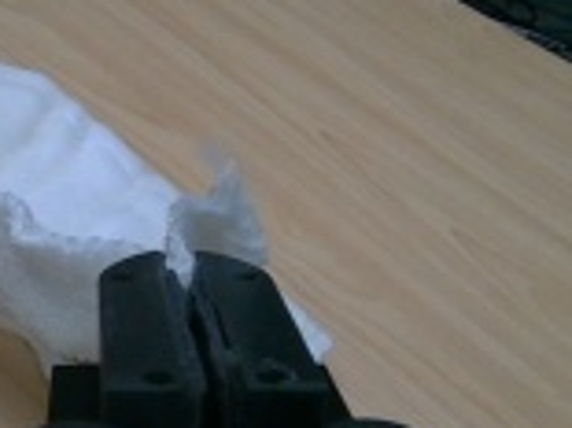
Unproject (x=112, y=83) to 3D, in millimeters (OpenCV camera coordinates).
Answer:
(-82, -62, 376)

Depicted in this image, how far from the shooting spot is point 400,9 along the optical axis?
50.5 centimetres

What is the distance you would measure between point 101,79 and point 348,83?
12.8 cm

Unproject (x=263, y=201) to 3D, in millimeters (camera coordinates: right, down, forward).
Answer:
(-11, -5, 342)

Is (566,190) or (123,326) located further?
(566,190)

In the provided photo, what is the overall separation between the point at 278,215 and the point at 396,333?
0.224 ft

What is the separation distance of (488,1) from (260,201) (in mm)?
1917

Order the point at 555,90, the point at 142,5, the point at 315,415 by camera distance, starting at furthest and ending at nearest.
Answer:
the point at 555,90 > the point at 142,5 > the point at 315,415

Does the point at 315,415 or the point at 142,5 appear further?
the point at 142,5

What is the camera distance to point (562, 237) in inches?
14.85

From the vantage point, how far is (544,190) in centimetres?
40.1

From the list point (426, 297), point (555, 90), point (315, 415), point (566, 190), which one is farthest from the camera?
point (555, 90)

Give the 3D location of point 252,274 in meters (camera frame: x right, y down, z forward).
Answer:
(-0.005, 0.008, 0.105)

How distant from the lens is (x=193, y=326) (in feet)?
0.312

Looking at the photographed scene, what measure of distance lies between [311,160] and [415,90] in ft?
0.314

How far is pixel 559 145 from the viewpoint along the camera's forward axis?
434 mm

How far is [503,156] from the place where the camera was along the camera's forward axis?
414 millimetres

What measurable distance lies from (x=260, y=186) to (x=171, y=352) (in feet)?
0.880

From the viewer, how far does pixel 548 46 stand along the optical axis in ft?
6.663

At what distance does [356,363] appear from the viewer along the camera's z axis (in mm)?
290

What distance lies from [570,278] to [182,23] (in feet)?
0.736

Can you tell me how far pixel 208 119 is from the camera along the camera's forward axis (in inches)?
14.73

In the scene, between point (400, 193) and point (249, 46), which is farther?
point (249, 46)
